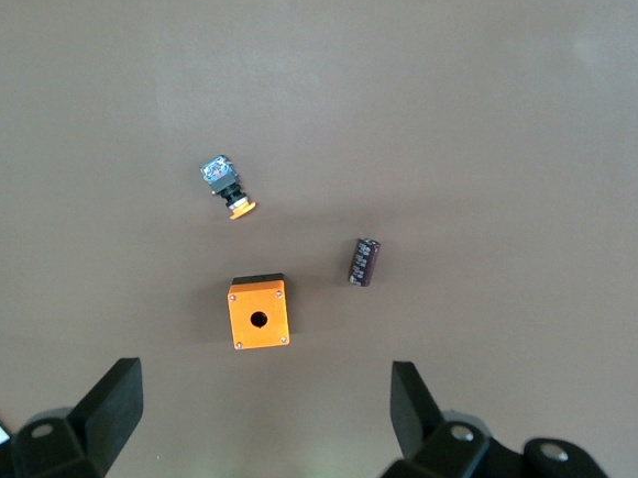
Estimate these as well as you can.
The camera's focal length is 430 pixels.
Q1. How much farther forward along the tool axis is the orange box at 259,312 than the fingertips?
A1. around 14.9 in

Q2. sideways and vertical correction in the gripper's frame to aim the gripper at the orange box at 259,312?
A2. left: 1.5 in, down: 4.3 in

